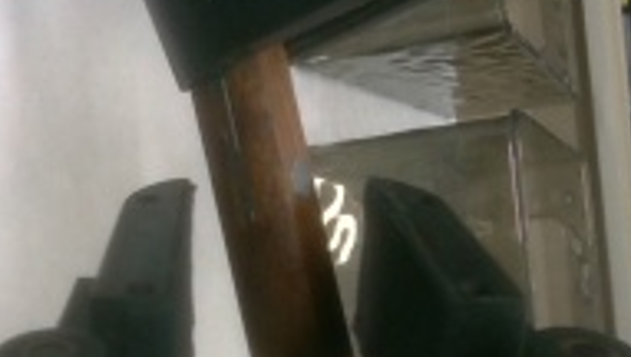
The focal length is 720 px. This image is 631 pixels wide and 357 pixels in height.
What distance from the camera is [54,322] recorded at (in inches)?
5.71

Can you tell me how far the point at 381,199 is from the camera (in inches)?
3.63

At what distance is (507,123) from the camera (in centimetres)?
23.1

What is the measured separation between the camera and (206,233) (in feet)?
0.667

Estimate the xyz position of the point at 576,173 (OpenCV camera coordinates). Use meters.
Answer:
(0.158, -0.003, 0.469)

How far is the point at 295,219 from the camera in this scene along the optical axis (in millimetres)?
92

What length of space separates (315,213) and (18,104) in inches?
3.23

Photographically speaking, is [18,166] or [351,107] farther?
[351,107]

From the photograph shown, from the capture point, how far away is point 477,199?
23.3 cm

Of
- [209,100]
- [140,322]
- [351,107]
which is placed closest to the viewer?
[140,322]

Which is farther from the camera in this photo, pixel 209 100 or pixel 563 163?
pixel 563 163

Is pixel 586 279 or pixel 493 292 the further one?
pixel 586 279

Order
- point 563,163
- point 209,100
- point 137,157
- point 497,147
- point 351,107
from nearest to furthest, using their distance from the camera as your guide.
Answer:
point 209,100 → point 137,157 → point 497,147 → point 351,107 → point 563,163

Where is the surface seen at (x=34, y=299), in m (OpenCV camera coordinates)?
(-0.058, 0.025, 0.141)

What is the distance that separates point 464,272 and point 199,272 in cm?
13.3

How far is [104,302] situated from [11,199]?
7.7 cm

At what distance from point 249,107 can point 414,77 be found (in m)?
0.232

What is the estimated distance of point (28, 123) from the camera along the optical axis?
0.143 m

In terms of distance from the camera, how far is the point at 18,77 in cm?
14.2

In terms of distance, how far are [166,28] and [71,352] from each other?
3.9cm

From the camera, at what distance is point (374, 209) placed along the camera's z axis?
0.301ft

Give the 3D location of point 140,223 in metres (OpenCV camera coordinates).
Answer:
(-0.022, 0.006, 0.088)

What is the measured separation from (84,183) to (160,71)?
0.147 feet
